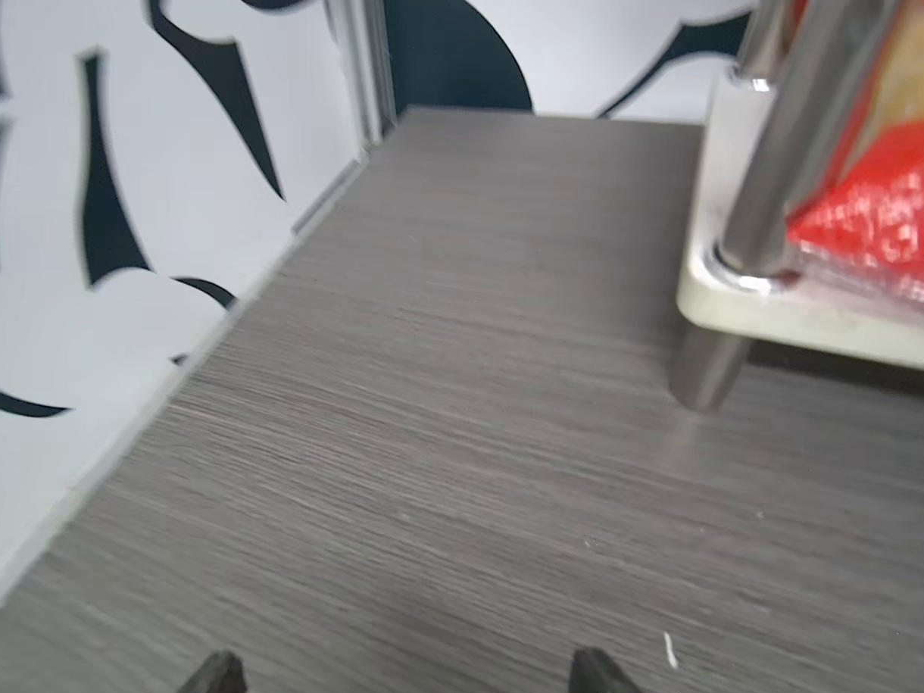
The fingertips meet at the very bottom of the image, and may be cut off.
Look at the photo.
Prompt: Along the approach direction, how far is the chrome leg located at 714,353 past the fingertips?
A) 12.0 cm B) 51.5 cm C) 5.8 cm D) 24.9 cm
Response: A

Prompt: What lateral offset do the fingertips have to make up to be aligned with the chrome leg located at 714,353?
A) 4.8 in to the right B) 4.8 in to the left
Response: A

